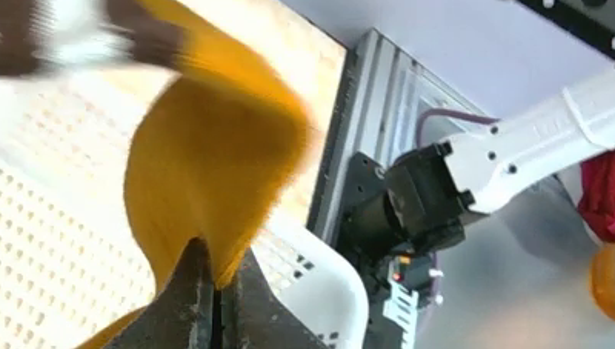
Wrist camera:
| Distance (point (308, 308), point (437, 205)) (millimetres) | 145 |
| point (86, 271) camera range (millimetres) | 496 |
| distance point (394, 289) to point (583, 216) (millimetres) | 403 |
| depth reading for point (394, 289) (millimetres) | 698 |
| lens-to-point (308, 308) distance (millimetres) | 545 |
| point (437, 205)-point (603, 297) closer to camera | point (437, 205) |
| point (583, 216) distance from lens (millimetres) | 972 |
